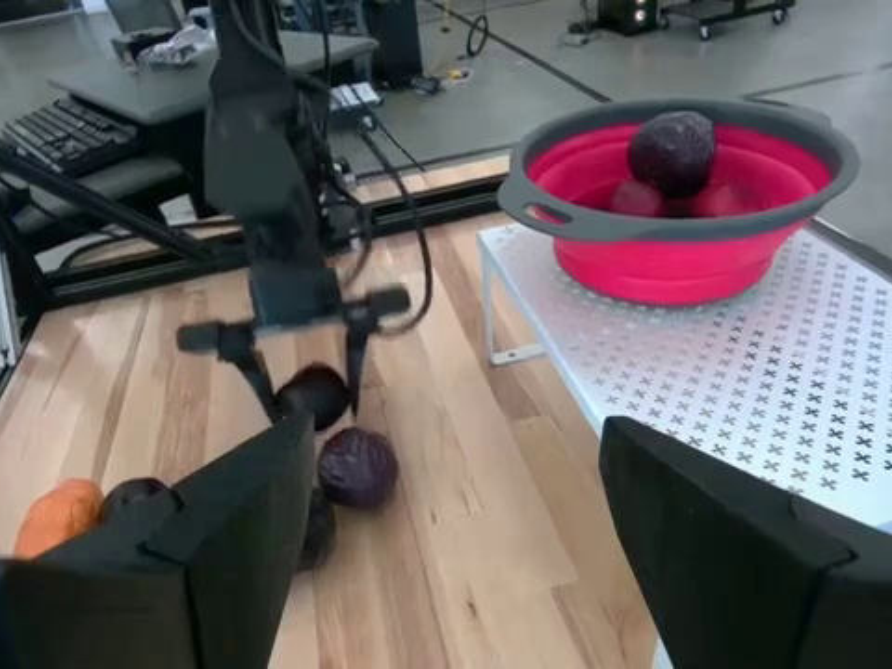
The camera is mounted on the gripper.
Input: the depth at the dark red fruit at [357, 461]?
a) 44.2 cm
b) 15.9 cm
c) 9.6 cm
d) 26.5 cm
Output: a
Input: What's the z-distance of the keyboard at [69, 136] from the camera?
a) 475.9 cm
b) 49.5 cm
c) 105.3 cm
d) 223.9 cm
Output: c
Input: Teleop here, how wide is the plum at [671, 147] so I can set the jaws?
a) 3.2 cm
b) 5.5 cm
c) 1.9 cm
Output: b
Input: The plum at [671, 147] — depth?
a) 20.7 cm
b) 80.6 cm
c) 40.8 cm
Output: c
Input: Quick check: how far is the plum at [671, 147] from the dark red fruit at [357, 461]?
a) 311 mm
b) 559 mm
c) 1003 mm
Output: a
